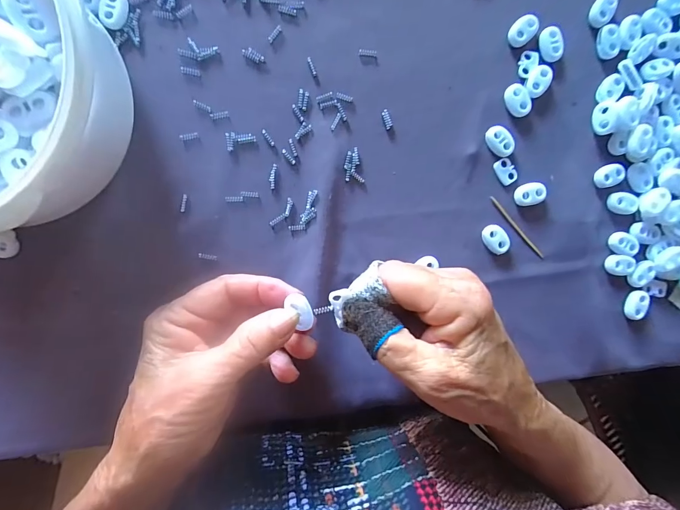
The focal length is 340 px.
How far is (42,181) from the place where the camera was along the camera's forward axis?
154 millimetres

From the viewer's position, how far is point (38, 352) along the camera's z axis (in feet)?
0.752

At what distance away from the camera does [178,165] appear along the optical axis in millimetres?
223

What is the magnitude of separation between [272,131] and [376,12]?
0.342ft

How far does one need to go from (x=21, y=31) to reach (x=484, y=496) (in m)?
0.339

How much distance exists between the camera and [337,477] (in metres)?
0.220

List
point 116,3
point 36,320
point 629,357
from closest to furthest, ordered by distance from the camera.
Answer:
point 116,3 < point 36,320 < point 629,357

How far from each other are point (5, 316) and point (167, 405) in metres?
0.152

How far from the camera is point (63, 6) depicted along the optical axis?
0.142 metres

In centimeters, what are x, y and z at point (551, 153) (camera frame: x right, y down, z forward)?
(15.3, -7.4, 24.8)

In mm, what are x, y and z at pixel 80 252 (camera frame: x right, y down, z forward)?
(-169, -2, 223)

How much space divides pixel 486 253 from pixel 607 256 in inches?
3.74

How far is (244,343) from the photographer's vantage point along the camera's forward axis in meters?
0.173

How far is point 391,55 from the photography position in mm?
231

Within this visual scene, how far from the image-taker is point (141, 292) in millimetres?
230

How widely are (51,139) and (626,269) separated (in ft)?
1.174

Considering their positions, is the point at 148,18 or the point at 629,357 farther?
the point at 629,357

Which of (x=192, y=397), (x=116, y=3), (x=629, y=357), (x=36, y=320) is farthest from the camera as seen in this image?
(x=629, y=357)

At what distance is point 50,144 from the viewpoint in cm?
14.7

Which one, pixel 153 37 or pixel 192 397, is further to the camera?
pixel 153 37

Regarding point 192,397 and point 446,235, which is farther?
point 446,235

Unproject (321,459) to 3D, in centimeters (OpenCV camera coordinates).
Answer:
(-1.2, 13.8, 23.3)

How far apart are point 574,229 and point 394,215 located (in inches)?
5.30
